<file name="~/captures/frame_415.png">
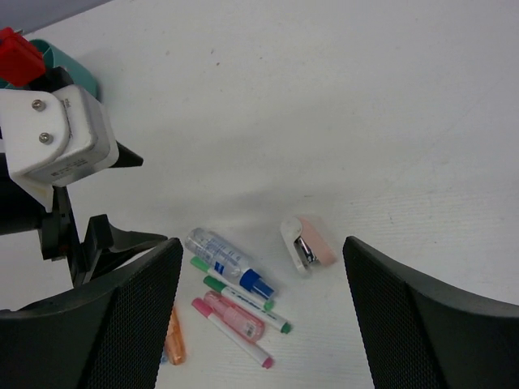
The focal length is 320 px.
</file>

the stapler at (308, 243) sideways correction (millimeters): right: 47
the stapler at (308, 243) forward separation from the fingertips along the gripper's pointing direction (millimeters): 103
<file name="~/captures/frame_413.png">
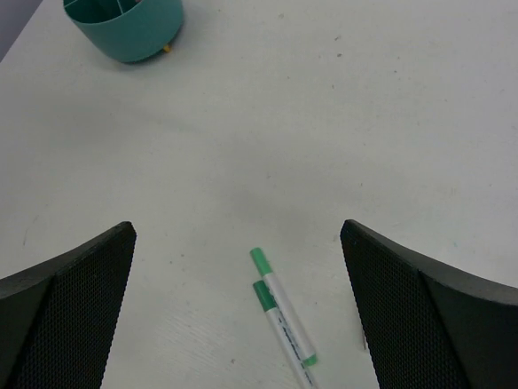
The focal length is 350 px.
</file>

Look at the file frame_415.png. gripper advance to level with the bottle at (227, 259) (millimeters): 104
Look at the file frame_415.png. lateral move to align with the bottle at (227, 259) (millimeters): left: 44
